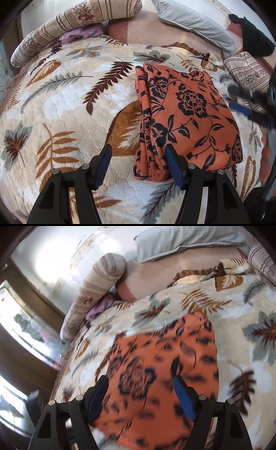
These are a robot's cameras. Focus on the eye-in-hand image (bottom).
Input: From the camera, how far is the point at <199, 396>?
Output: 70mm
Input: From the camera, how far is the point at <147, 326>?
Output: 304mm
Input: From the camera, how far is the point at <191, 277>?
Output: 303mm
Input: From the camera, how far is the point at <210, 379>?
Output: 99mm
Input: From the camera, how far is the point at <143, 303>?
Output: 385mm
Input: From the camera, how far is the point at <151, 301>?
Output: 357mm
